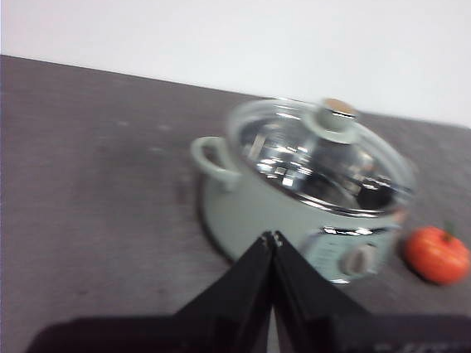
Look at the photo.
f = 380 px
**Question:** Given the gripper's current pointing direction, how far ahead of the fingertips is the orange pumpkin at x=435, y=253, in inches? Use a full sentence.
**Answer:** Along the tool axis, the orange pumpkin at x=435, y=253 sits beyond the tool tip by 12.5in.

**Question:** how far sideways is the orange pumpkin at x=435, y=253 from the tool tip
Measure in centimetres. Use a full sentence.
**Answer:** The lateral move that lines the hand up with the orange pumpkin at x=435, y=253 is 21.9cm right.

